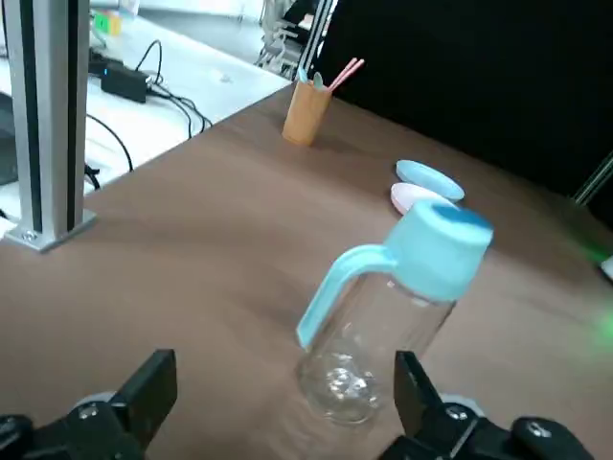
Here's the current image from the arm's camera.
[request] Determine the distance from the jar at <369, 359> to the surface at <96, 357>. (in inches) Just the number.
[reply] 8.7
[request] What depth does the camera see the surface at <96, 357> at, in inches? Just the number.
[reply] 11.7
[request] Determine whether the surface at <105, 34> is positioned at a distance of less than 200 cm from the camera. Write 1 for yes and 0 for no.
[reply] 1
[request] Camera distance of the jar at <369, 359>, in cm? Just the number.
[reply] 30.0
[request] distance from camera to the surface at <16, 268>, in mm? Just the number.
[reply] 337
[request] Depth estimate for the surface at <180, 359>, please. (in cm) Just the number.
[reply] 32.1
